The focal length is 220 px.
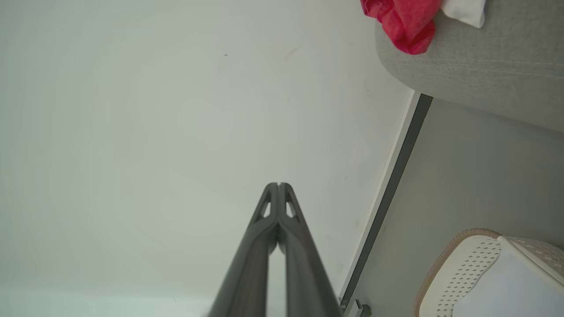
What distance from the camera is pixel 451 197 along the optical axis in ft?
1.79

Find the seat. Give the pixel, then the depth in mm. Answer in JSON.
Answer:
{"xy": [476, 71], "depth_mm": 180}

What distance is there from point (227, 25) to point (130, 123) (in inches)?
15.07

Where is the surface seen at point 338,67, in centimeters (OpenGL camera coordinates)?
(15.2, 29.0, -56.8)

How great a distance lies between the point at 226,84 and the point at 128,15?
0.893 feet

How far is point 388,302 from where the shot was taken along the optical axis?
76.0cm

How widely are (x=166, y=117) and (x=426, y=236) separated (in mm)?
829

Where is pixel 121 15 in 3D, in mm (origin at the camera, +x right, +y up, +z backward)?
(-383, 384, -486)

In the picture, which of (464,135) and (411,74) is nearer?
(411,74)

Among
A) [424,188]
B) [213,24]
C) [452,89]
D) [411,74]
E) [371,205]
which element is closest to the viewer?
[452,89]

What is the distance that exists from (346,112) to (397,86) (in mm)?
157

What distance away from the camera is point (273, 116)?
617 mm

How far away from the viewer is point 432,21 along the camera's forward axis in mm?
192

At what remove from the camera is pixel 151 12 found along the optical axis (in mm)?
490

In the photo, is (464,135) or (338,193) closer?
(464,135)

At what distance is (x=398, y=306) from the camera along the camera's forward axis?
708mm

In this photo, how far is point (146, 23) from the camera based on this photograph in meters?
0.50

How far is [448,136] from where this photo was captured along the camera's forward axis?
56.6 cm
